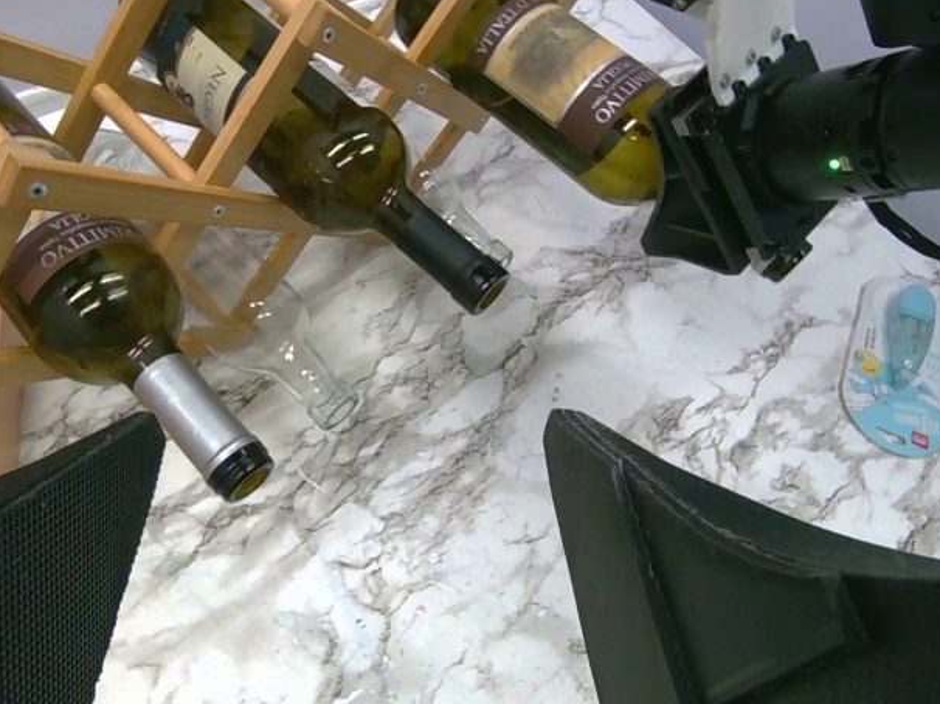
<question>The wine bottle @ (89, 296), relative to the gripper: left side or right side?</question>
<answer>Left.</answer>
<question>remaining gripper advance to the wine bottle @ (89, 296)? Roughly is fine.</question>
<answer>0.11 m.</answer>
